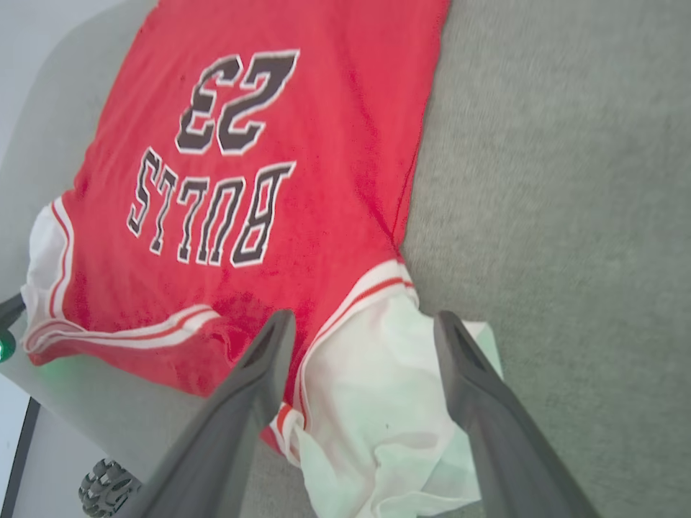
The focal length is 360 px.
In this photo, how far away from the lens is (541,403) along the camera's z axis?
142 millimetres

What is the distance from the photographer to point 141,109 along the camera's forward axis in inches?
12.57

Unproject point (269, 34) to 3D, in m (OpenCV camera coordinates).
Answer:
(-0.056, -0.165, 0.261)

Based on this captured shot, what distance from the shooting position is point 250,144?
23.9 cm

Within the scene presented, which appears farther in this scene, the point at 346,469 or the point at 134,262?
the point at 134,262

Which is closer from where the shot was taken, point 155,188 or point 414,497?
point 414,497

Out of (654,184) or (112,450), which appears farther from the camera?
(112,450)

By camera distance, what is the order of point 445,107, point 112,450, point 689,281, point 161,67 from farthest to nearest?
1. point 161,67
2. point 112,450
3. point 445,107
4. point 689,281

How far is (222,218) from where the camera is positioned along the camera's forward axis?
0.778ft

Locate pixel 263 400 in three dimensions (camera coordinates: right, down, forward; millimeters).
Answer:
(-18, 32, 81)

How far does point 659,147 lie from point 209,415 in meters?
0.18

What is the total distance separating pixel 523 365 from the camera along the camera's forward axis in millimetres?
147

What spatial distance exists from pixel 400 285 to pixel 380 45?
0.482ft

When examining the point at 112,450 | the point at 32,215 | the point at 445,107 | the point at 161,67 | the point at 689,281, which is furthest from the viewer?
the point at 32,215

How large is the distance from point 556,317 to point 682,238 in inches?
2.15

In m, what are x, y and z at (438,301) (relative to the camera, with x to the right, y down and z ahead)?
(0.044, 0.020, 0.167)

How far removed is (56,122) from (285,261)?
40.6cm

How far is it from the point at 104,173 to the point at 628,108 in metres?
0.38

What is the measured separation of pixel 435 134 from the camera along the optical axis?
0.595 ft

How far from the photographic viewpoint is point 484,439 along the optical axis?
0.224 feet

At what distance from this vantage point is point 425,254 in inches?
6.79

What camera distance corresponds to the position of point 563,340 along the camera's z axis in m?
0.14

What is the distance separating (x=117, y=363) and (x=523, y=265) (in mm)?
269
